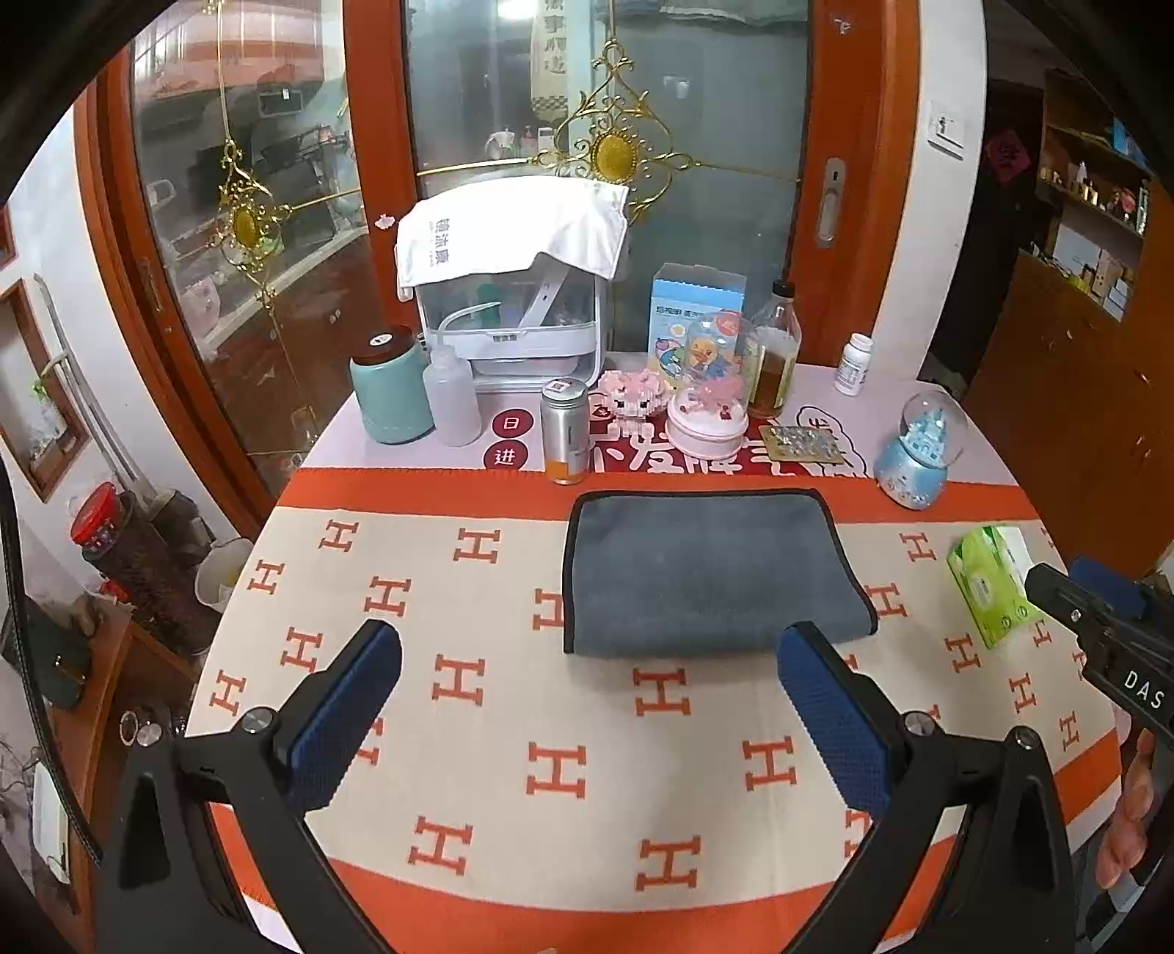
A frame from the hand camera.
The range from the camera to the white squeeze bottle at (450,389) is 52 cm.
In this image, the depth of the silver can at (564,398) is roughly 45 cm.
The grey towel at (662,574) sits 42 cm from the camera.
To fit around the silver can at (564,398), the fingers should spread 5 cm.
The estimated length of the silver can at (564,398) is 12 cm.
